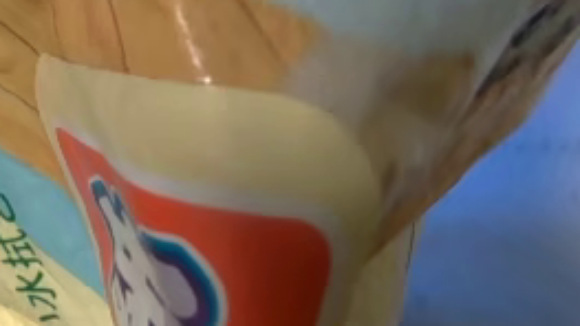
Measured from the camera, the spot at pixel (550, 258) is 208 millimeters away.
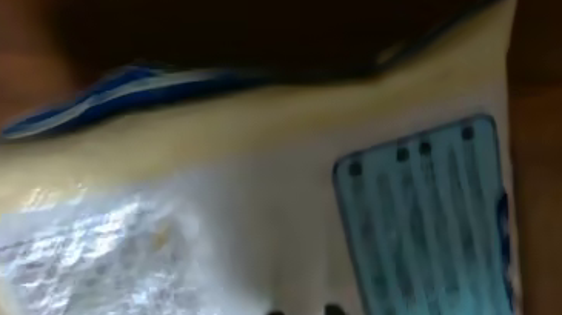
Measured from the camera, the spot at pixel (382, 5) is 122 millimeters away.
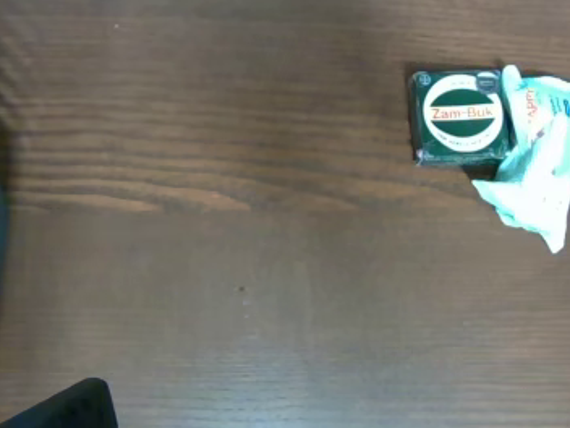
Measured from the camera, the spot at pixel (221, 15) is 399 millimeters away.
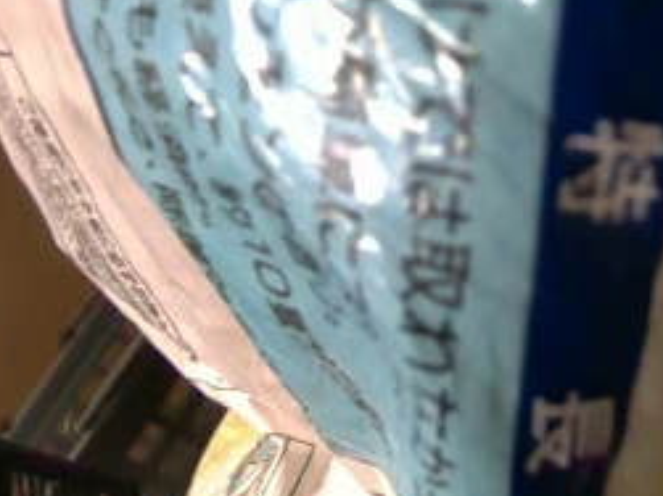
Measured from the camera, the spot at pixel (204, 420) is 586 millimeters away.
